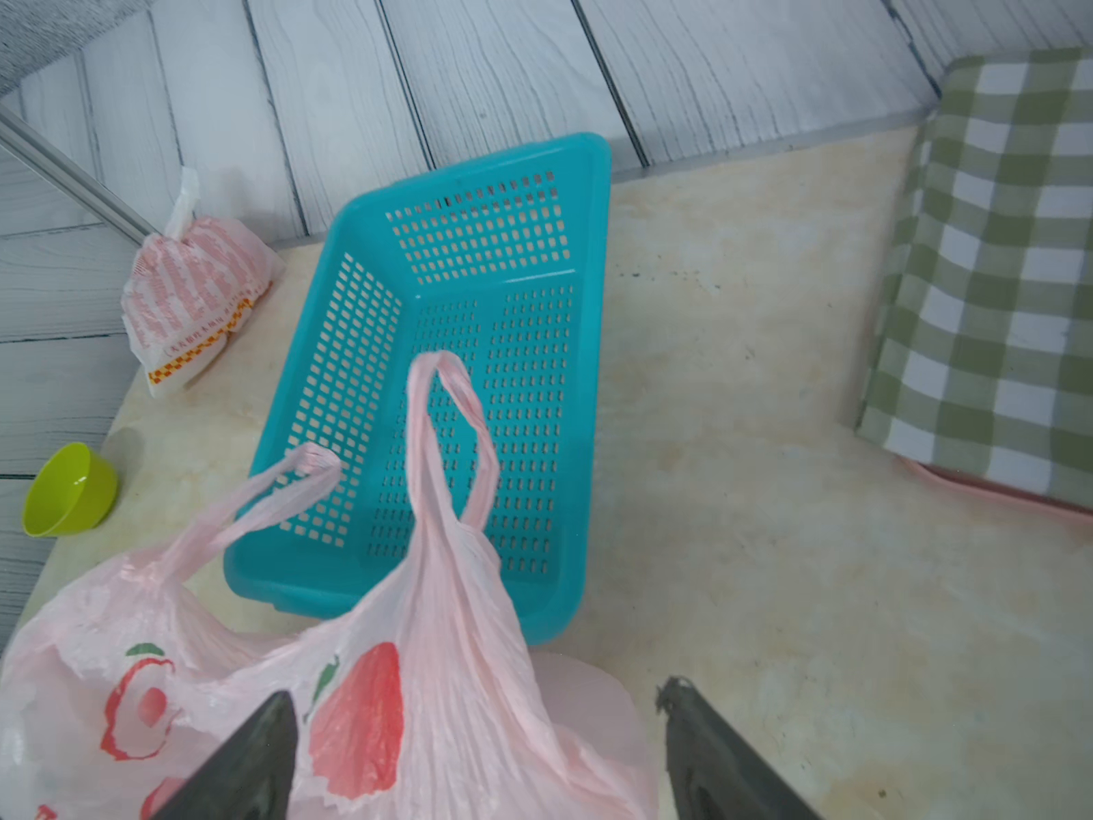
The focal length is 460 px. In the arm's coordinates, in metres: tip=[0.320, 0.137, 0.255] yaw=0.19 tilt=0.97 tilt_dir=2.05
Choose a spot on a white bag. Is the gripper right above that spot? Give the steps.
White bag: at (131, 681)
Where the gripper would land: (628, 680)
Error right in the picture ≈ -0.208 m
Error up in the picture ≈ -0.002 m
Picture right, in the arm's axes = (cos(yaw), sin(yaw)) = (cos(0.19), sin(0.19)) = (0.982, 0.189)
Picture up, in the arm's axes = (-sin(yaw), cos(yaw)) = (-0.189, 0.982)
Move = error right · picture right + error up · picture up = -0.208 · (0.982, 0.189) + (-0.002) · (-0.189, 0.982) = (-0.204, -0.041) m
New position = tip + move = (0.320, 0.137) + (-0.204, -0.041) = (0.116, 0.096) m
Length of the move = √((-0.204)² + (-0.041)²) = 0.208 m
Lined up (within 0.02 m)? 0.208 ≥ 0.02, so no
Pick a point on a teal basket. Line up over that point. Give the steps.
Teal basket: at (463, 254)
Where the gripper would land: (628, 680)
Error right in the picture ≈ -0.106 m
Error up in the picture ≈ 0.335 m
Picture right, in the arm's axes = (cos(yaw), sin(yaw)) = (cos(0.19), sin(0.19)) = (0.982, 0.189)
Picture up, in the arm's axes = (-sin(yaw), cos(yaw)) = (-0.189, 0.982)
Move = error right · picture right + error up · picture up = -0.106 · (0.982, 0.189) + 0.335 · (-0.189, 0.982) = (-0.167, 0.309) m
New position = tip + move = (0.320, 0.137) + (-0.167, 0.309) = (0.153, 0.446) m
Length of the move = √((-0.167)² + 0.309²) = 0.351 m
Lined up already (within 0.02 m)? 0.351 ≥ 0.02, so no
